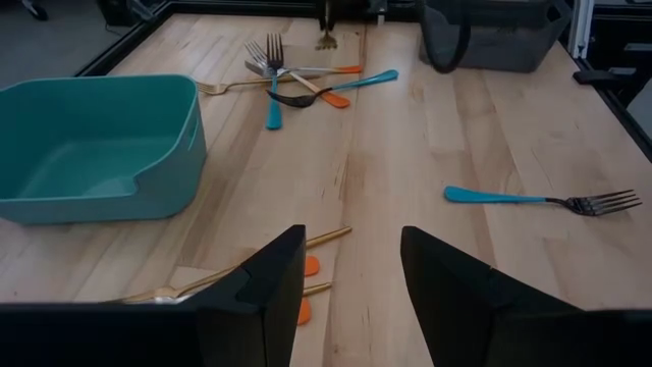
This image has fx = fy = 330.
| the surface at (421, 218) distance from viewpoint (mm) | 316 |
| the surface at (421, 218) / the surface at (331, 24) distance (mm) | 447 |
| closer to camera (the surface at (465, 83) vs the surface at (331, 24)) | surface at (465, 83) |
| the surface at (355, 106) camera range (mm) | 439 |
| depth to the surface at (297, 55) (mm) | 535 |
